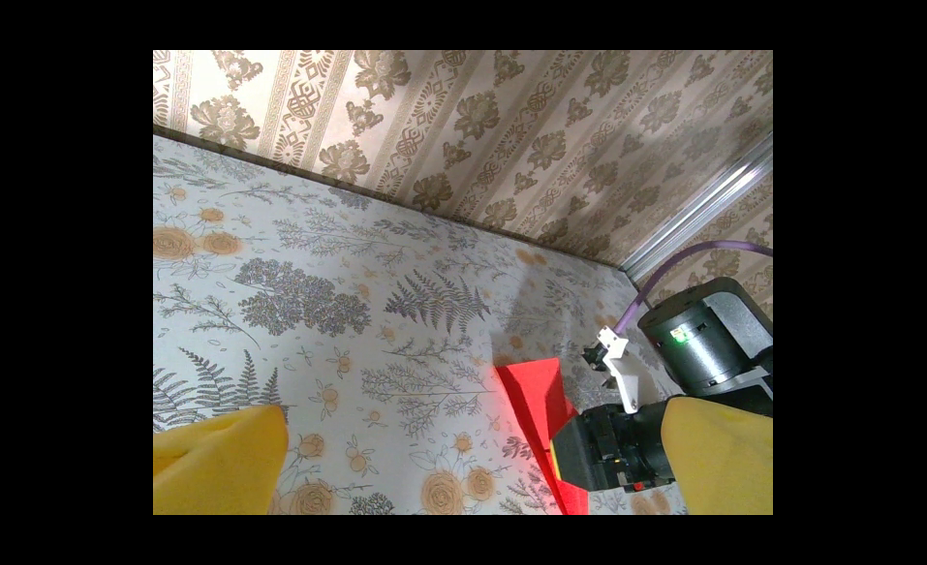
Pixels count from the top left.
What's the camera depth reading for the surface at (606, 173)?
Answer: Around 67.8 centimetres
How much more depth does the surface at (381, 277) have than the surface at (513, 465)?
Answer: Around 7.2 centimetres
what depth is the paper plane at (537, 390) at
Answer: Around 42.0 centimetres
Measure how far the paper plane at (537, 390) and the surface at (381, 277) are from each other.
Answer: Around 22.2 centimetres
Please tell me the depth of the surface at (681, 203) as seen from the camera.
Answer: Around 80.2 centimetres
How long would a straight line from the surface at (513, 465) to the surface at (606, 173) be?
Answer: Around 52.8 centimetres
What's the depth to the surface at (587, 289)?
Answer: Around 72.3 centimetres
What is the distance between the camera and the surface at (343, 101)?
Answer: Around 46.2 centimetres
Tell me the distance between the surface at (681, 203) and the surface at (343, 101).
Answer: Around 70.3 centimetres
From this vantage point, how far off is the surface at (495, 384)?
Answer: Around 43.4 centimetres
